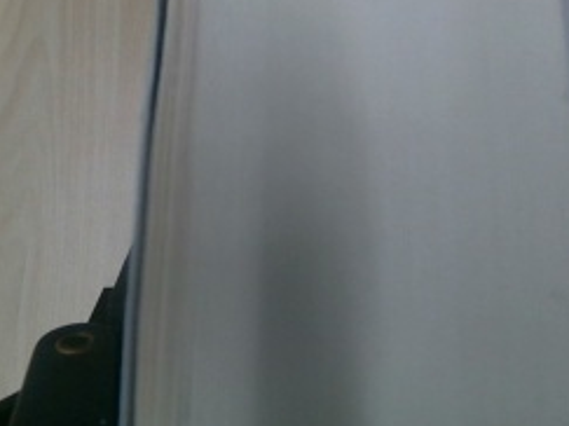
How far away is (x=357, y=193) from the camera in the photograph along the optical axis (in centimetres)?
6.3

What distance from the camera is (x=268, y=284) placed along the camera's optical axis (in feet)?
0.20

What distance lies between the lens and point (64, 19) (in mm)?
295

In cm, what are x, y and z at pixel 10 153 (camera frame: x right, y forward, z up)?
(-15.8, 27.5, 3.5)

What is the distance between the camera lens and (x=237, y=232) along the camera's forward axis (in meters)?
0.06

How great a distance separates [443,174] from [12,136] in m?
0.28

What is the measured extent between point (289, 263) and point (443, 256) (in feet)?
0.06

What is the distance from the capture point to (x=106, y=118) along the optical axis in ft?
0.93

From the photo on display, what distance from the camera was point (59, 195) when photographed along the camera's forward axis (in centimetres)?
27.3

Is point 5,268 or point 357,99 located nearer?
point 357,99

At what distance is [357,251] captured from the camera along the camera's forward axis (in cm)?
6.2

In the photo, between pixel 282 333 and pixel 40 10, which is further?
pixel 40 10

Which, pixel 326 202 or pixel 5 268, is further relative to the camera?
pixel 5 268

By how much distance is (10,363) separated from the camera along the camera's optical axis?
0.25 meters

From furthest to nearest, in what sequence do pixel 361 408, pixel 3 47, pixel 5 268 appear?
pixel 3 47 > pixel 5 268 > pixel 361 408

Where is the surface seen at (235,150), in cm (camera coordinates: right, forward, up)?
(-0.6, 6.3, 0.8)

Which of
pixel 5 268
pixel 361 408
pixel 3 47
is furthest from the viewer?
pixel 3 47

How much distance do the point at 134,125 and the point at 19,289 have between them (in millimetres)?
112

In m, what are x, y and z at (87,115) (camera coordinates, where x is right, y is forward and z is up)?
(-0.115, 0.284, 0.057)

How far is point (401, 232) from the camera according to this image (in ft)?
0.21

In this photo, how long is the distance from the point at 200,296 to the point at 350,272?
0.02m

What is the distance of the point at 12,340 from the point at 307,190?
254 millimetres
